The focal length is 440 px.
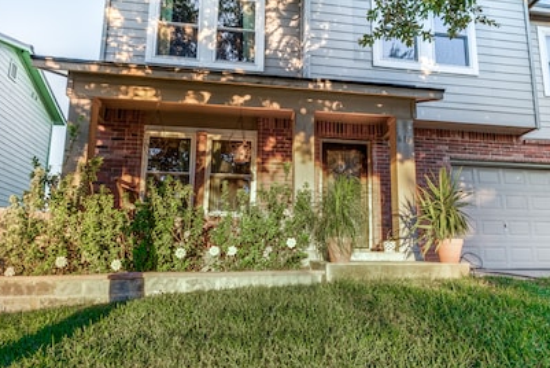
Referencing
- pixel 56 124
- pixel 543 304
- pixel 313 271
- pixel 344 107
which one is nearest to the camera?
pixel 543 304

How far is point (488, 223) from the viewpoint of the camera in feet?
27.1

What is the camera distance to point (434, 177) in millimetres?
8067

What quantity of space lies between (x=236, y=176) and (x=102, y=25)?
355 centimetres

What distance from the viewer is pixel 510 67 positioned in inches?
325

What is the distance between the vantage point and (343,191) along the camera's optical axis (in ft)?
17.8

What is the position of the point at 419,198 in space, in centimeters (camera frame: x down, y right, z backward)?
(21, 216, -649)

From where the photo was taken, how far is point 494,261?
26.7 ft

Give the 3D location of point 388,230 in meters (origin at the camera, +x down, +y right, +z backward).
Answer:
(0.80, 2.00, -7.66)

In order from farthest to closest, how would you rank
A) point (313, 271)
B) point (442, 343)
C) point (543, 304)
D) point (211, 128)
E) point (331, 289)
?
point (211, 128)
point (313, 271)
point (331, 289)
point (543, 304)
point (442, 343)

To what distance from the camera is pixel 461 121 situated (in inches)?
313

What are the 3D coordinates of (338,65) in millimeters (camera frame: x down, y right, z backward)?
(-2148, 1154, -7891)

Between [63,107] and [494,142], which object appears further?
[63,107]

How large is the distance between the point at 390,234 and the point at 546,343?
4.72m

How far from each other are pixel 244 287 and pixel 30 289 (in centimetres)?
210

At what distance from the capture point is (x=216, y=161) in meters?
8.01

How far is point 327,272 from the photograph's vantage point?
5.15m

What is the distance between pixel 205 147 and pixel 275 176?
52.9 inches

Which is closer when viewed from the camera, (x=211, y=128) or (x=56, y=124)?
(x=211, y=128)

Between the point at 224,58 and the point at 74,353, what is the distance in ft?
20.8

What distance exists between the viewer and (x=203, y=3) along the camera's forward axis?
27.1ft

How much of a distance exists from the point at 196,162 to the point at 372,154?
3.16m

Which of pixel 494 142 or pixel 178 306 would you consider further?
pixel 494 142
